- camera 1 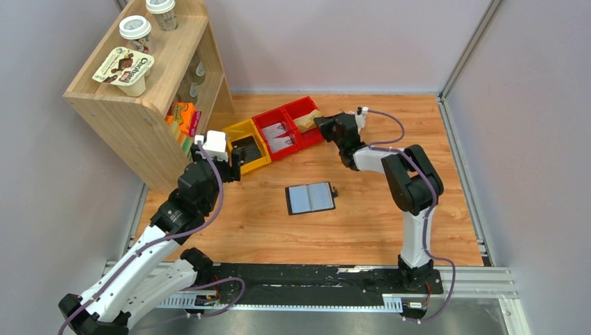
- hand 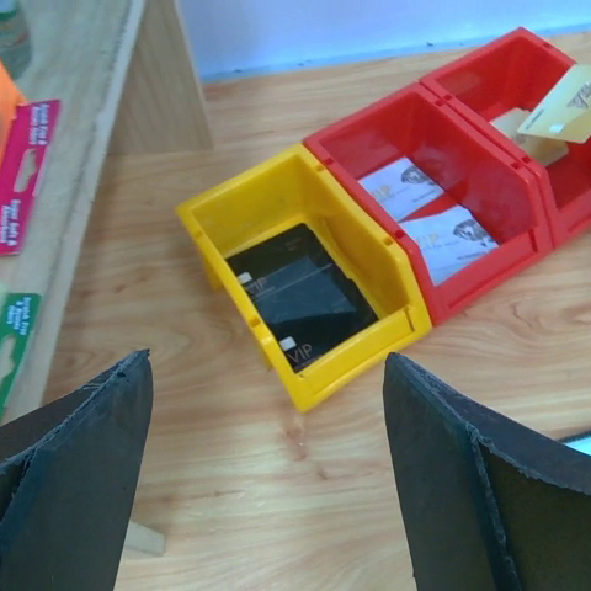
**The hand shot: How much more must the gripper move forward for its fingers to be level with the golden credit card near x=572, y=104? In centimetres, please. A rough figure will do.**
~29 cm

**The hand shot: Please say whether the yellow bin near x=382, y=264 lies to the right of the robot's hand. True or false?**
true

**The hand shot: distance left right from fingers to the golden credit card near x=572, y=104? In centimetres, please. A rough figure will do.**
right by 23 cm

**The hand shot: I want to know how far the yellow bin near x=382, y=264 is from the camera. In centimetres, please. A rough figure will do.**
~39 cm

